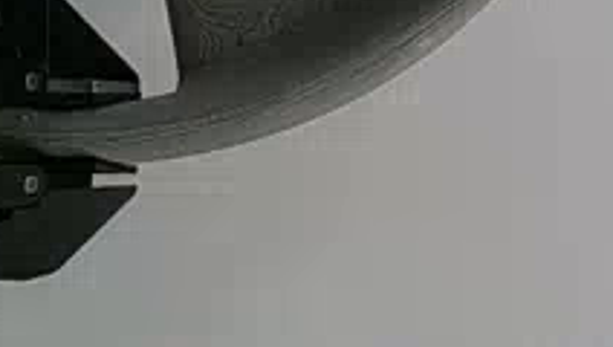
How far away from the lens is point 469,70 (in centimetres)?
36.3

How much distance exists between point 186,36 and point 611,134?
293 millimetres

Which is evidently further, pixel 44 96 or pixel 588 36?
pixel 588 36

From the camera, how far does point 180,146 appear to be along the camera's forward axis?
0.141 meters

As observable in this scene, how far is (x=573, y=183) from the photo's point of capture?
0.363 metres

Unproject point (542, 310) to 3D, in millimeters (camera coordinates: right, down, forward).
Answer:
(142, 83, 366)

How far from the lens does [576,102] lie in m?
0.361

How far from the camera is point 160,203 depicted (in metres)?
0.374

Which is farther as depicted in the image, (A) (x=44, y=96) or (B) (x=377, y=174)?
(B) (x=377, y=174)

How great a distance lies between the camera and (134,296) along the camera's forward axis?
375mm

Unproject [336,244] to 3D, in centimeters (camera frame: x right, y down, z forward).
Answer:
(1.9, 4.1, 37.0)

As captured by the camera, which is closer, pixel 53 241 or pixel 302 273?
pixel 53 241

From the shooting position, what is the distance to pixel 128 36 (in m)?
0.372

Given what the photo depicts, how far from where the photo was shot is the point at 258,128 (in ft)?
0.464

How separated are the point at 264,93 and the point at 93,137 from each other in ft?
0.119

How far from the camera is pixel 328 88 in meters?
0.139

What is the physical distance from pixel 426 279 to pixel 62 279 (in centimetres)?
20.8

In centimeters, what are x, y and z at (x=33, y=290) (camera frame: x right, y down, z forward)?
(-15.2, 6.5, 37.7)

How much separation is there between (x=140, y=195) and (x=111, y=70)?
0.233 metres

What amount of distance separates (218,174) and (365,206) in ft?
0.287

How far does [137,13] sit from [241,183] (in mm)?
116
